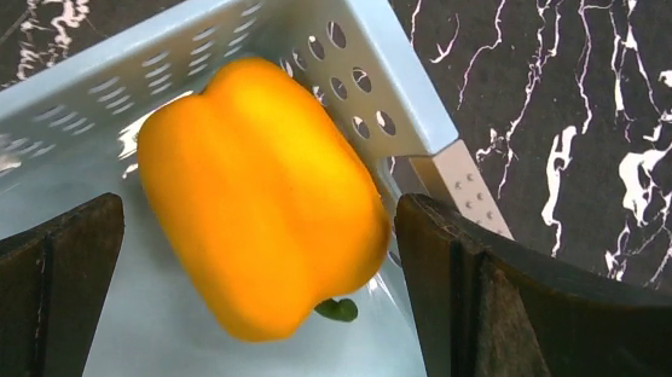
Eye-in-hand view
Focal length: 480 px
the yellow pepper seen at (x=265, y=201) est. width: 6.1 cm
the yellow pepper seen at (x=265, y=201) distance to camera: 13.4 cm
